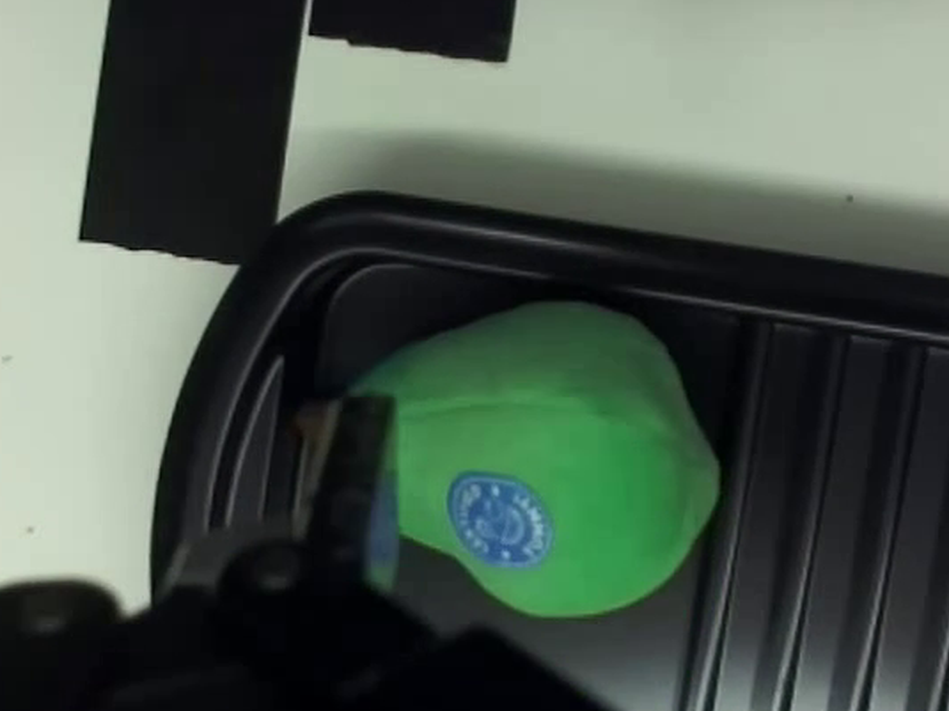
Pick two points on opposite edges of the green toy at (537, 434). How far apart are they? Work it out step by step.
True size: about 6.7 cm
Edges: (496, 314), (599, 615)
Size in pixels = sqrt((599 - 496)^2 + (615 - 314)^2) = 318 px
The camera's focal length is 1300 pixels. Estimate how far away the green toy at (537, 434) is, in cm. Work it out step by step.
Depth = focal length * true size / size in pixels = 1300 * 6.7 / 318 = 27.4 cm
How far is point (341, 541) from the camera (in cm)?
12.2
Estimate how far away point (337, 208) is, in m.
0.295
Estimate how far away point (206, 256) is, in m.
0.325
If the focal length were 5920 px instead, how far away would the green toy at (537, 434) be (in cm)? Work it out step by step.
Depth = focal length * true size / size in pixels = 5920 * 6.7 / 318 = 124.7 cm
